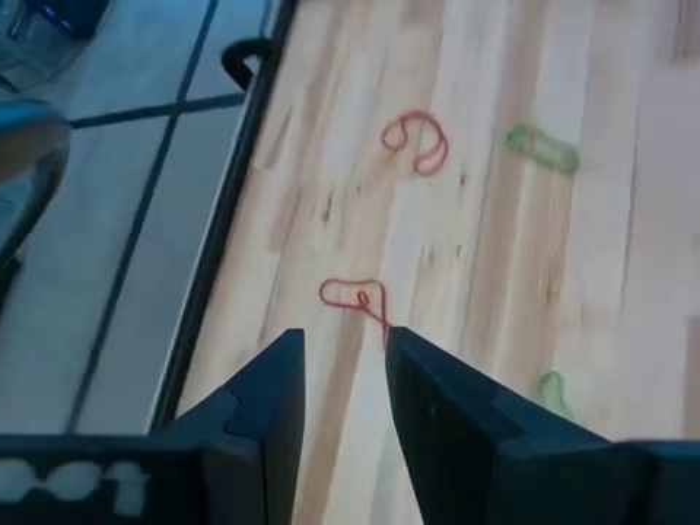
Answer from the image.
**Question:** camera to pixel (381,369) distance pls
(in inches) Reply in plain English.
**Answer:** Depth: 18.4 inches.

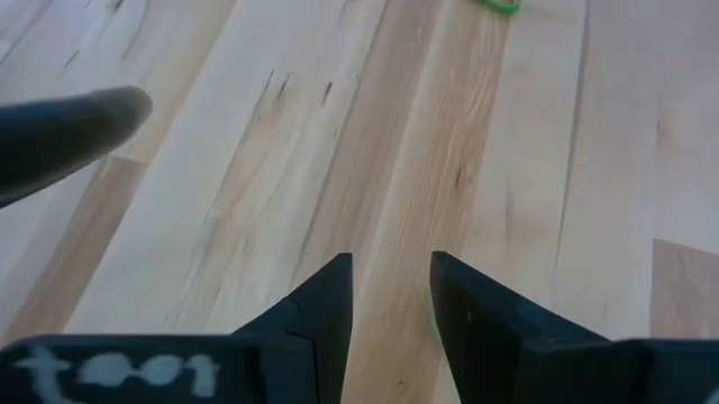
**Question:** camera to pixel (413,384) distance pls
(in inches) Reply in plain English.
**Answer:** Depth: 6.2 inches.

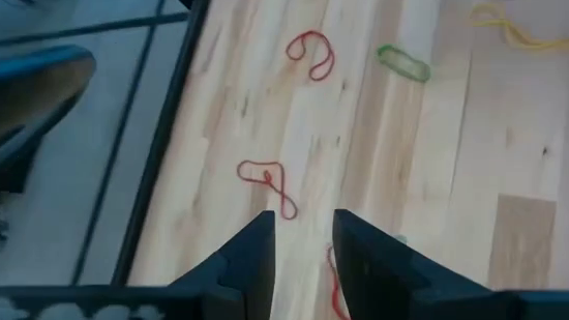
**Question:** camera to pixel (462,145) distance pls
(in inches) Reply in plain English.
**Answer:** Depth: 14.6 inches.

